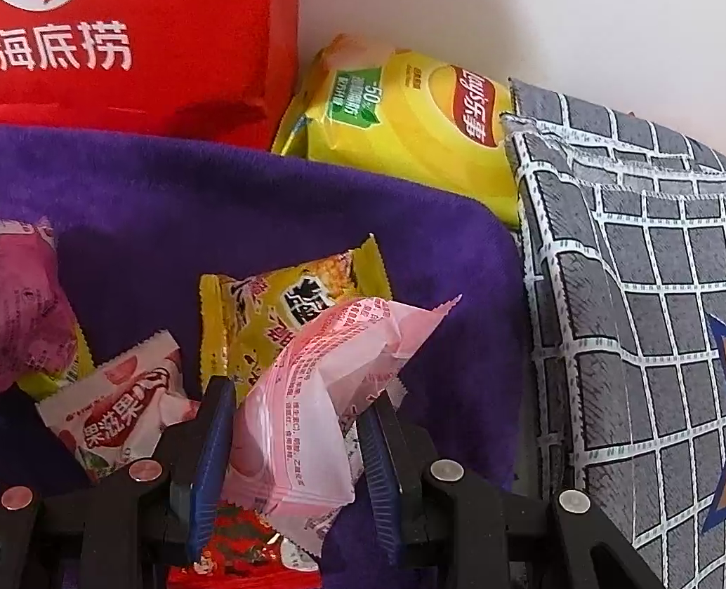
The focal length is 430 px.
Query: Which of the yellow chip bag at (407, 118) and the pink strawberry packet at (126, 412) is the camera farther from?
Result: The yellow chip bag.
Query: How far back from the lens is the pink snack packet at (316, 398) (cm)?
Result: 8.8 cm.
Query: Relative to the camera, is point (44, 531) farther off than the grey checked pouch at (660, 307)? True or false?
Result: False.
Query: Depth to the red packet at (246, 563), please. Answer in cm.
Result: 12.5 cm.
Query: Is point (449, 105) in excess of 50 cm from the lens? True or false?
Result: False.
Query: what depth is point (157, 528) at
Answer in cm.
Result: 6.2 cm.
